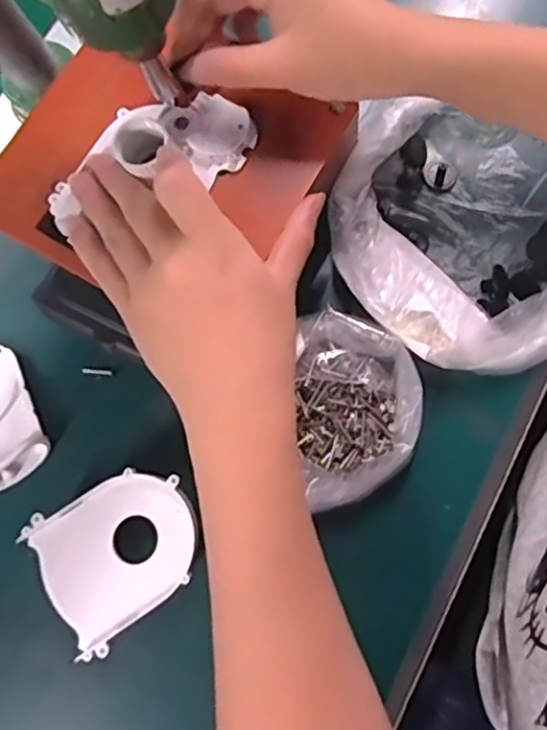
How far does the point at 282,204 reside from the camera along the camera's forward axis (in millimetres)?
316

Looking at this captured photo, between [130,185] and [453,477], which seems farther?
[453,477]

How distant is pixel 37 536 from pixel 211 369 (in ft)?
0.481

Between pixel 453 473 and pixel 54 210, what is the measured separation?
255mm

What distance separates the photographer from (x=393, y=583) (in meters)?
0.353

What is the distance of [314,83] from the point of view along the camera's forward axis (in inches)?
10.93

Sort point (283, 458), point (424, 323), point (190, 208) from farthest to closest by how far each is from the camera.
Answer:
point (424, 323)
point (283, 458)
point (190, 208)

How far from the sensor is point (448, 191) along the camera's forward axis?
0.376 meters

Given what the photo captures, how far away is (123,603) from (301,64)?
0.280 m

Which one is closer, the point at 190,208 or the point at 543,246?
the point at 190,208

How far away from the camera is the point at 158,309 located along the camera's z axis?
0.282 metres

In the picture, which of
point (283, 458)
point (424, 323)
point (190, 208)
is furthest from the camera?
point (424, 323)

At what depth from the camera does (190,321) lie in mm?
279

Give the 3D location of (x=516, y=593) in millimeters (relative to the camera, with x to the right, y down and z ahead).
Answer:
(114, 104, 307)

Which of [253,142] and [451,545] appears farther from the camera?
[451,545]

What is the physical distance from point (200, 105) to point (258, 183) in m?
0.053

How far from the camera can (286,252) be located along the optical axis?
0.301 metres

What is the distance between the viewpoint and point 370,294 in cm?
34.6

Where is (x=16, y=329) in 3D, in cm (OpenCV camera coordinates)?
(-14.8, -2.4, 39.3)

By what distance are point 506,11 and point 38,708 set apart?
0.490 metres

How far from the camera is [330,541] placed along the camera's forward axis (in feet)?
1.160

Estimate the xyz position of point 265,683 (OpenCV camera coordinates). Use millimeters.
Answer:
(-1, 130, 293)

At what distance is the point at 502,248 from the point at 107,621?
293 millimetres
